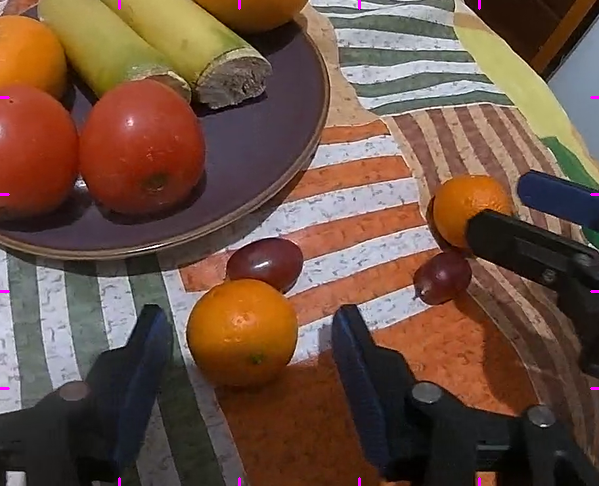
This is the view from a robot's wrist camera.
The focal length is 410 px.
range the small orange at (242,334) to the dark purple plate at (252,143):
9 centimeters.
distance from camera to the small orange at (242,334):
11 centimeters.
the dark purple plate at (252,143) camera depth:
17 centimeters.
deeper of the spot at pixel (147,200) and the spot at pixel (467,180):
The spot at pixel (467,180).
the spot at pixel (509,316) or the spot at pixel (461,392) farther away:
The spot at pixel (509,316).
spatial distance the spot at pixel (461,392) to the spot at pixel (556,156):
20 centimeters.
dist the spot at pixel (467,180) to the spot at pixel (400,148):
4 centimeters.
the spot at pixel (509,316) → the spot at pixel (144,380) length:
15 centimeters.
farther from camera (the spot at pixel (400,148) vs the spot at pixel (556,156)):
The spot at pixel (556,156).
